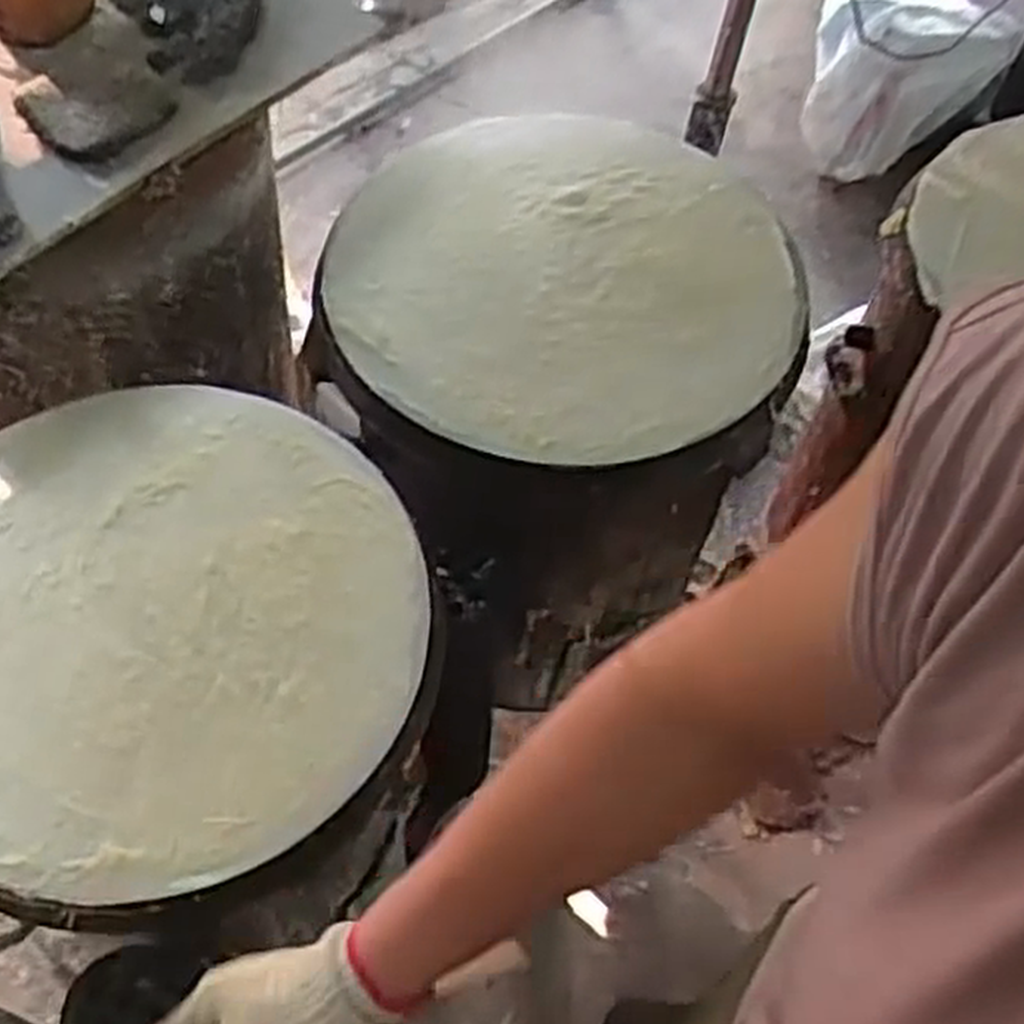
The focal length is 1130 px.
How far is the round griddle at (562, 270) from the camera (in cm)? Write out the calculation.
Opposite edges: (318, 289), (809, 289)
Actual size ~ 40.2 cm
Size in the image = 809 - 318 = 491 px
Distance = focal length * actual size / size in the image = 1130 * 40.2 / 491 = 92.5 cm
